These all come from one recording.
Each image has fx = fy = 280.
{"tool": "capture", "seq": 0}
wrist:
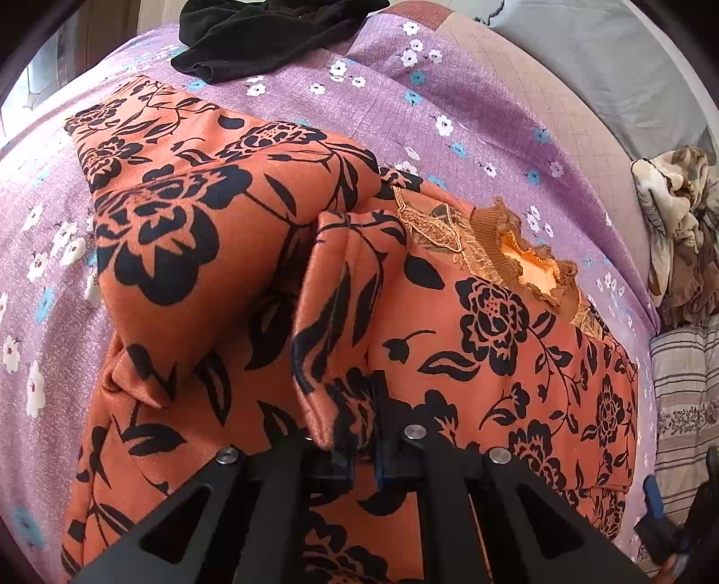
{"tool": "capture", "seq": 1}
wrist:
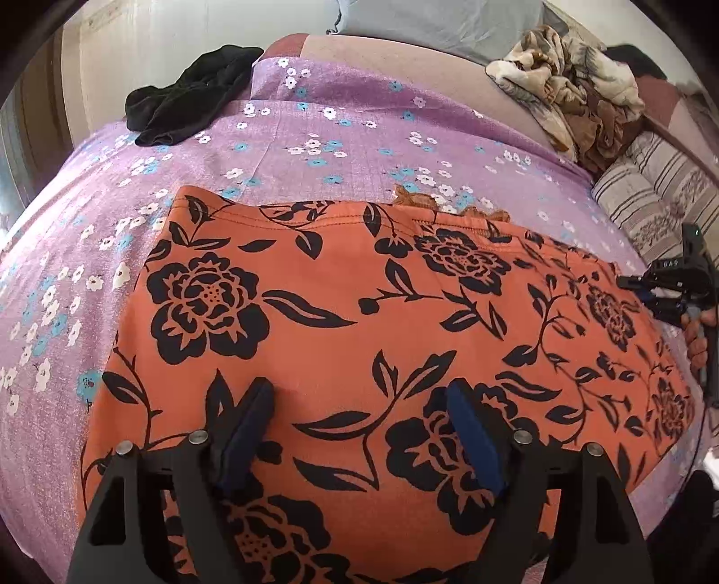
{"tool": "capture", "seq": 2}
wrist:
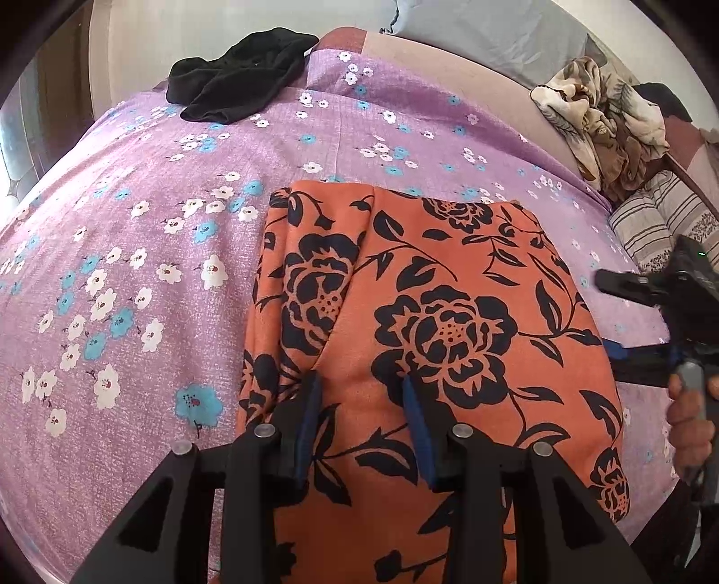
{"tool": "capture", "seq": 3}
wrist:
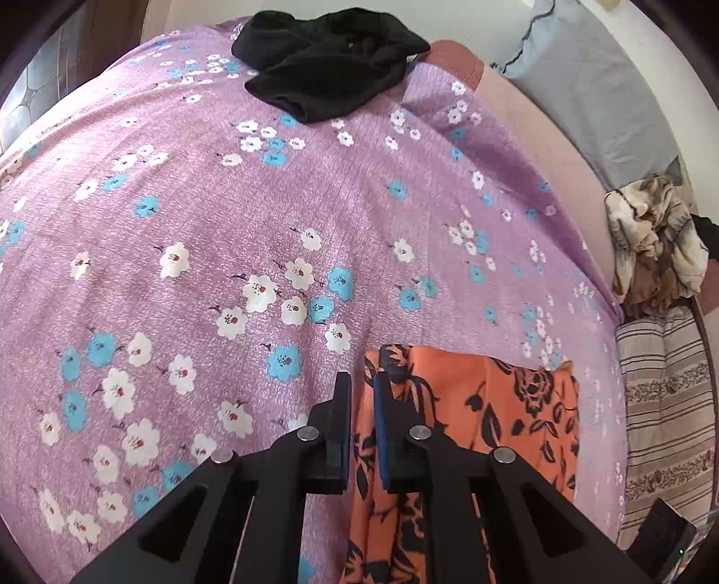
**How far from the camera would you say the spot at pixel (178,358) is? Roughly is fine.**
13cm.

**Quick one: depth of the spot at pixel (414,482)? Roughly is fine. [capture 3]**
7cm.

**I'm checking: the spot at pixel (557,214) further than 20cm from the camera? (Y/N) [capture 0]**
Y.

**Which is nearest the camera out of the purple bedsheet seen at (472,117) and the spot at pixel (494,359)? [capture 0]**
The spot at pixel (494,359).

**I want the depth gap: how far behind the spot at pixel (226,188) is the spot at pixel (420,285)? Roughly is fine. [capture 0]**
5cm.

